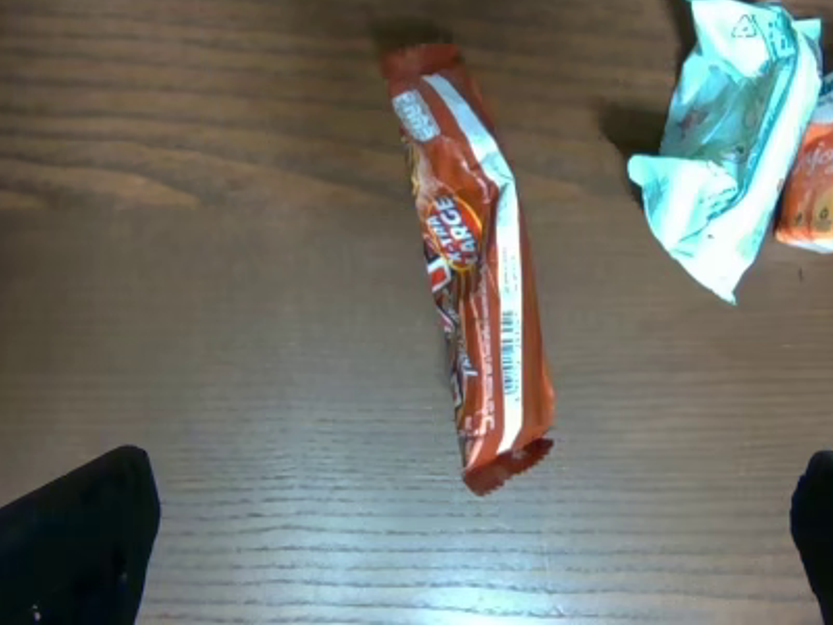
Longest visible extent of the brown snack bar at pixel (x=472, y=227)?
[A] 8.3 centimetres [B] 66.6 centimetres [C] 33.3 centimetres [D] 16.6 centimetres
[D]

how far away is the brown snack bar at pixel (x=472, y=227) from the teal packet at pixel (x=748, y=82)
[A] 11.9 centimetres [B] 20.9 centimetres
[A]

